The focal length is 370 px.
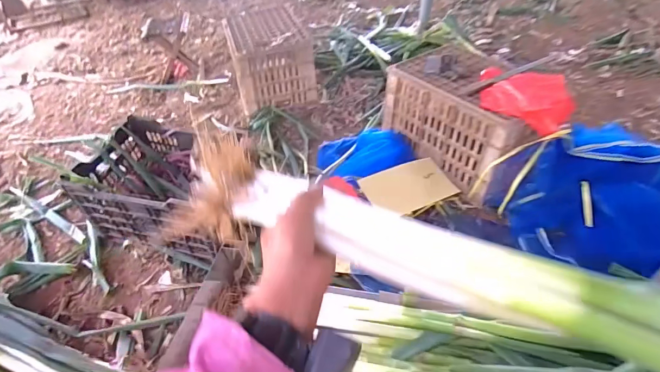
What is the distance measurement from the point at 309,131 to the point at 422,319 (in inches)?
40.20

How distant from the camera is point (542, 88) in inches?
43.81

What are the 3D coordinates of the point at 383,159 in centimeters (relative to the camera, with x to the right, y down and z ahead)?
(18.0, -9.1, 128.0)

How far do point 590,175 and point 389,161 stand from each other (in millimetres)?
566

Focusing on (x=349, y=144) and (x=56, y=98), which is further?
(x=56, y=98)

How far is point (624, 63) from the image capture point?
186.7 cm

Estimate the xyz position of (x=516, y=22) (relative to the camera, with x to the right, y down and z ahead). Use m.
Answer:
(1.087, -0.958, 2.251)

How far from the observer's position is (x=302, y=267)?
31.8 centimetres

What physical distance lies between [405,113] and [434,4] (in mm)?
1633

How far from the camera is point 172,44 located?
1.894 metres

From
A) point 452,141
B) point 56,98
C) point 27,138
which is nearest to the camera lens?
point 452,141

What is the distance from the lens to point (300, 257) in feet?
1.051

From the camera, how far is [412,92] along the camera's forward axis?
4.045 feet

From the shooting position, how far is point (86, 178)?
0.998 m

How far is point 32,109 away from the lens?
176.0 cm

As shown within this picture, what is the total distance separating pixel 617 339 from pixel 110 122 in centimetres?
190.5

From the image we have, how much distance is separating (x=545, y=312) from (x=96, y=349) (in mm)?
1011

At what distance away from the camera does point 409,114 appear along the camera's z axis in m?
1.286

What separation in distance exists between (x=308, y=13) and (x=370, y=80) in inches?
36.07

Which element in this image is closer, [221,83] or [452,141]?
[452,141]

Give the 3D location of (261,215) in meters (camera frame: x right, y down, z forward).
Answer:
(-0.073, 0.031, 0.384)

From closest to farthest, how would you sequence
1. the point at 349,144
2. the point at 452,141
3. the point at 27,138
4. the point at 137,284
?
the point at 137,284 < the point at 452,141 < the point at 349,144 < the point at 27,138

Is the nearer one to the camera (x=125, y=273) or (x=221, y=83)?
(x=125, y=273)
